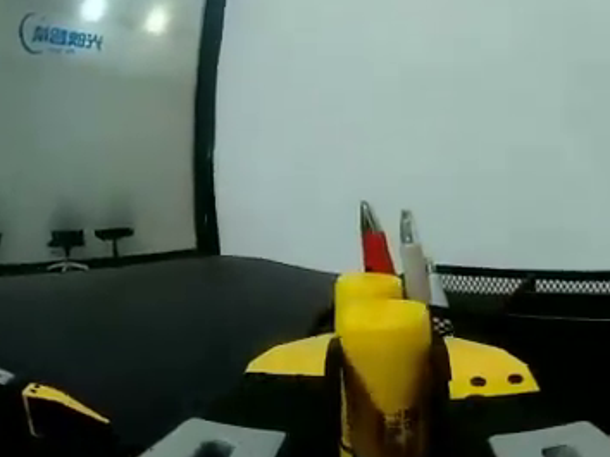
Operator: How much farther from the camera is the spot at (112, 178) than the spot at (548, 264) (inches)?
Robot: 17.0 inches
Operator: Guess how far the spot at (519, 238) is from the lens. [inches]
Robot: 17.0 inches
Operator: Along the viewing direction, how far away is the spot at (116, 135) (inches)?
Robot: 32.7 inches
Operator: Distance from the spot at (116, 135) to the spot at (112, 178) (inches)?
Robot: 4.2 inches
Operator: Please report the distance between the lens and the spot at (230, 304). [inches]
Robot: 20.5 inches
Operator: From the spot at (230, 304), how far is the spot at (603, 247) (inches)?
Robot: 20.2 inches
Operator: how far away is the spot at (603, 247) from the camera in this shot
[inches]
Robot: 13.6 inches
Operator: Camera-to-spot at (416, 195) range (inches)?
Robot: 21.4 inches
